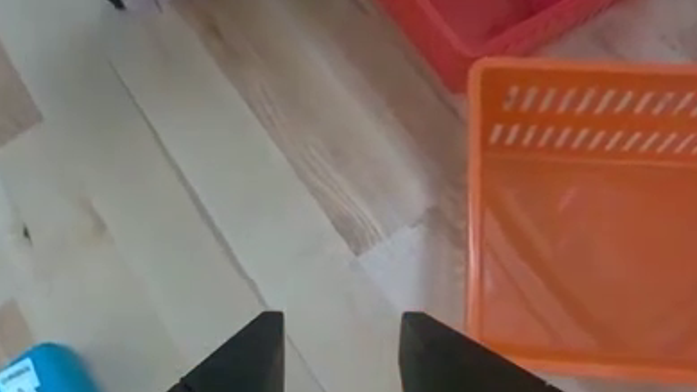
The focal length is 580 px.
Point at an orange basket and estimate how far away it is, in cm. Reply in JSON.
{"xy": [667, 176], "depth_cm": 25.5}
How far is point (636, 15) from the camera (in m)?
0.281
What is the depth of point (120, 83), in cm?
29.5
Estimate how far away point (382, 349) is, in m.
0.249
